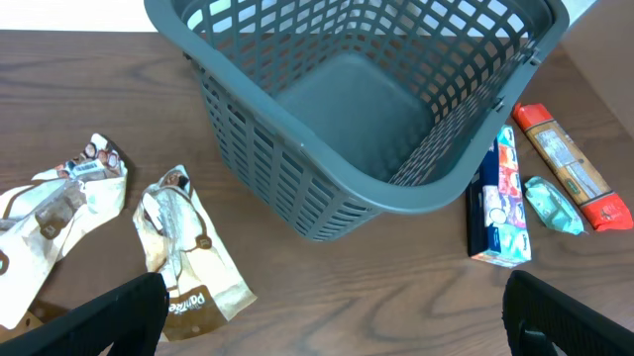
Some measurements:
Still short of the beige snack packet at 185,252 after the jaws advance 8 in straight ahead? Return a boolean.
true
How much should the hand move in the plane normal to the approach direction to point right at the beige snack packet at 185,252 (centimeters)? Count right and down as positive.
[-17.2, 19.5]
